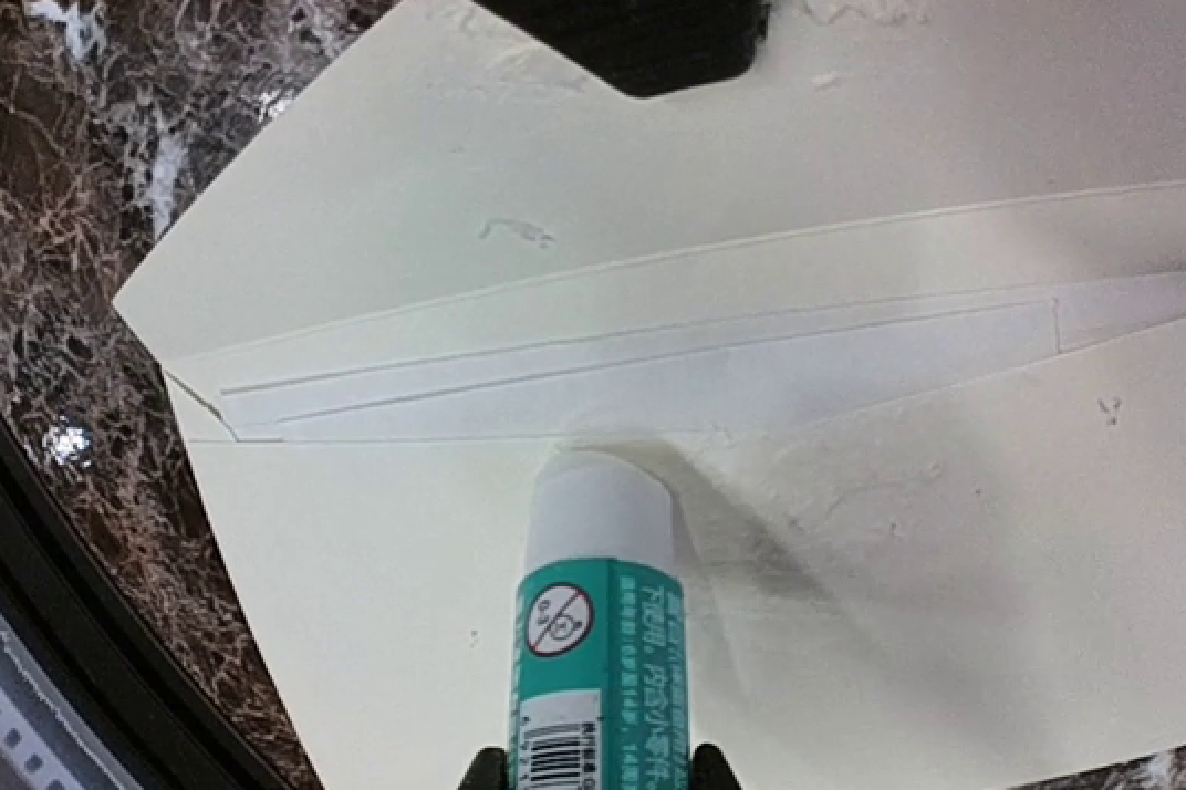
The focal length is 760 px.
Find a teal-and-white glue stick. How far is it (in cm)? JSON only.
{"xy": [598, 662], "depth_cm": 8.4}
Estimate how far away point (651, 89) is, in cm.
7.8
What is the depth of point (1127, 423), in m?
0.10
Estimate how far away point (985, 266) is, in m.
0.10
